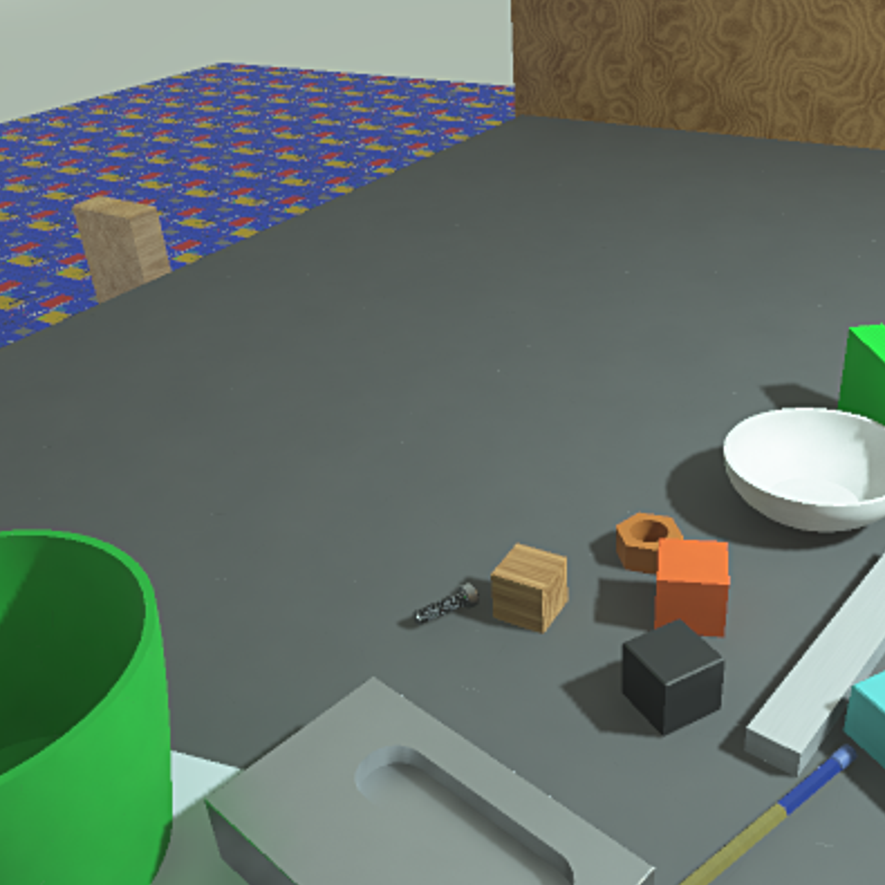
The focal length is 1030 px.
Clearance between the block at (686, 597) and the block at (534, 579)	46 millimetres
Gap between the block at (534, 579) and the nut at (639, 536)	41 millimetres
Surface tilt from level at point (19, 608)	82 deg
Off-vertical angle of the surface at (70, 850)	9 deg
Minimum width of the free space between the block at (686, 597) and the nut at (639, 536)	12 millimetres
